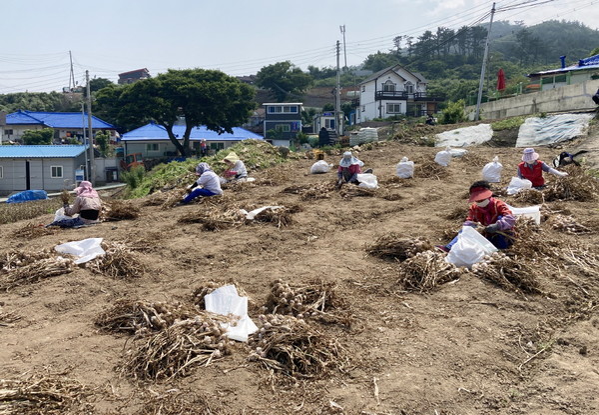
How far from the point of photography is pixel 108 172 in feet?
118

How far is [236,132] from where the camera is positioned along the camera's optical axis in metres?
44.7

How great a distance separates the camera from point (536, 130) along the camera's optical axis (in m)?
16.5

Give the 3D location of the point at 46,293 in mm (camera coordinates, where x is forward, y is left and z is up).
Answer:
(5344, 2716, -921)

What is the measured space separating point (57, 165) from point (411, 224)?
30.9 meters

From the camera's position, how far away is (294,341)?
3.74m

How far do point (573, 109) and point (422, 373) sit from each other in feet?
58.0

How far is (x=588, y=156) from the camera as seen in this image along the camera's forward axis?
11797 millimetres

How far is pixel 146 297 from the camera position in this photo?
16.5 ft

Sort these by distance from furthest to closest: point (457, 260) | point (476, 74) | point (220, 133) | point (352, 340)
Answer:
point (476, 74), point (220, 133), point (457, 260), point (352, 340)

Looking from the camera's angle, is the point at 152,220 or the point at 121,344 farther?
the point at 152,220

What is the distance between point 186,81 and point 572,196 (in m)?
31.6

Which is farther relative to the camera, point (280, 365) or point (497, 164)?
point (497, 164)

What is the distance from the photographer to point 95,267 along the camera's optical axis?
5938 millimetres

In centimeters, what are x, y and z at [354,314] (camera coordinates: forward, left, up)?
(443, -49, -95)

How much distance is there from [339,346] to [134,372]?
1508mm

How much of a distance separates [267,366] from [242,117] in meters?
35.8

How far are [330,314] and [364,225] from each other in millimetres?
3721

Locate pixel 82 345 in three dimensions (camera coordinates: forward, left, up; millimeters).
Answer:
(4027, 1756, -1114)

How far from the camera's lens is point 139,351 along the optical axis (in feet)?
12.1

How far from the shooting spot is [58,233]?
789 centimetres

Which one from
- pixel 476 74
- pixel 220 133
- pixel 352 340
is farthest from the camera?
pixel 476 74

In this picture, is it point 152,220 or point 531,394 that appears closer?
point 531,394
